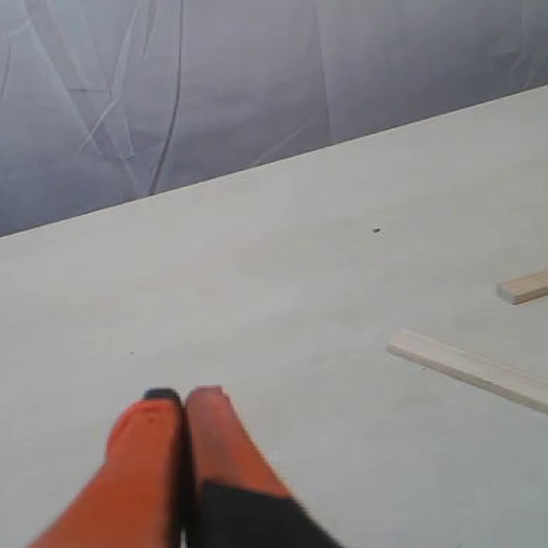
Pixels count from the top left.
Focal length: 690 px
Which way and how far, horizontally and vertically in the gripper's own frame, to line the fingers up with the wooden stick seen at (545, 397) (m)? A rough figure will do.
0.19 right; 0.12 down
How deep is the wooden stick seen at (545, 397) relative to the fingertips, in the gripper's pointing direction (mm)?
208
